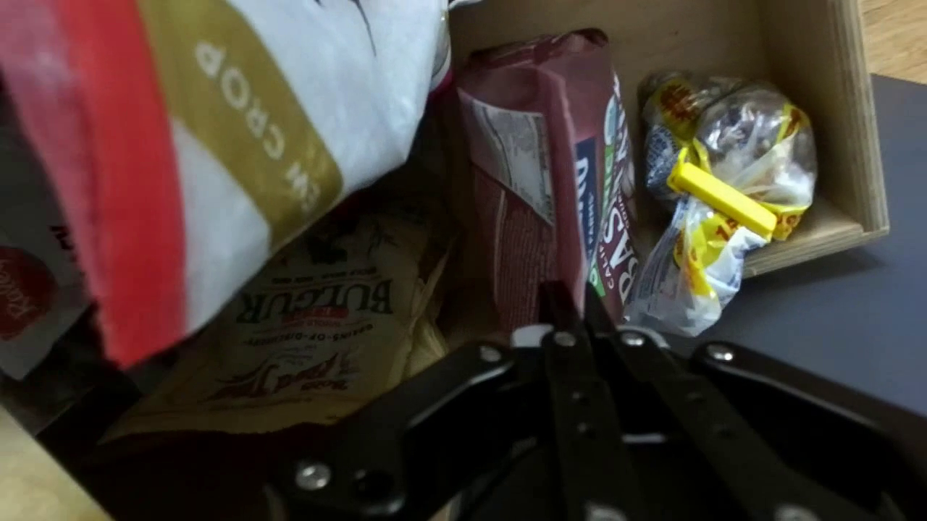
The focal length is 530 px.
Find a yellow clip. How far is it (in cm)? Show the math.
Position in the image: (724, 202)
Endpoints: (675, 165), (771, 237)
Span in pixels = sqrt((771 - 675)**2 + (237 - 165)**2) = 120 px
True span ~ 5.6 cm
Depth = focal length * true span / span in pixels = 530 * 5.6 / 120 = 24.7 cm
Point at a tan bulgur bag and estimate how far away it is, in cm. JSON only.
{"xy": [319, 318], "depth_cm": 27.5}
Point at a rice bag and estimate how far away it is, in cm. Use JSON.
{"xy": [550, 173], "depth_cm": 16.1}
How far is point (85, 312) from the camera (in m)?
0.331
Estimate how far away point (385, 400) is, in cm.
10.4
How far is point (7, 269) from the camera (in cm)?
27.7
